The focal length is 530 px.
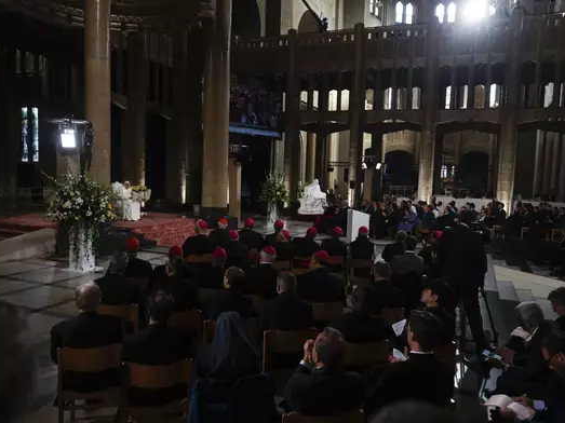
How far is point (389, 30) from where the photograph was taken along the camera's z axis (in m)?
25.9

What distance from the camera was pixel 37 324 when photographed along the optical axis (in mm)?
7153

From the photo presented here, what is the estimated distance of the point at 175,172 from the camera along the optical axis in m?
24.9

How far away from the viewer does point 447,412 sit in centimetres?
115

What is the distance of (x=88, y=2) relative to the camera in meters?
13.2

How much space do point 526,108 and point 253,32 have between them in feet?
48.6

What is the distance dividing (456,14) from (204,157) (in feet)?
91.3

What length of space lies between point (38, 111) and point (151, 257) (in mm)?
12254

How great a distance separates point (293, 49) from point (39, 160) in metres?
13.1

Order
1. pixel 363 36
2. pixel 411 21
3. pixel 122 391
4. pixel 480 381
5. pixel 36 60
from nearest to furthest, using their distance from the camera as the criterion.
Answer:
pixel 122 391
pixel 480 381
pixel 36 60
pixel 363 36
pixel 411 21

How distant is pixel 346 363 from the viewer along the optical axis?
446 cm

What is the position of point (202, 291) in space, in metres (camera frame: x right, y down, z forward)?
(-0.93, 0.94, 6.24)

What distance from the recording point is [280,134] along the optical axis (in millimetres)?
26972

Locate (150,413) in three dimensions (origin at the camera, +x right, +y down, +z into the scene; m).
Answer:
(-0.94, 1.44, 3.81)

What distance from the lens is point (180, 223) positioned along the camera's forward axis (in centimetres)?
1608

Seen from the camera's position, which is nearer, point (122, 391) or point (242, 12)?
point (122, 391)

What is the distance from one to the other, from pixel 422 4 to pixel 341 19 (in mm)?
6066

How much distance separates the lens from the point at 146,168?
84.5 feet

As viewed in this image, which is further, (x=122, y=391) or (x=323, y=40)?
(x=323, y=40)

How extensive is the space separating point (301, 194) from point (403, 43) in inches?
372

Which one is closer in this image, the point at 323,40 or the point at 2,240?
the point at 2,240

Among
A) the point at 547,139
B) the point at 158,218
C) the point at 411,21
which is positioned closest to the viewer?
the point at 158,218

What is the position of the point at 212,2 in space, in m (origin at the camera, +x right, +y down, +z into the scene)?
(-2.24, -6.70, 17.10)
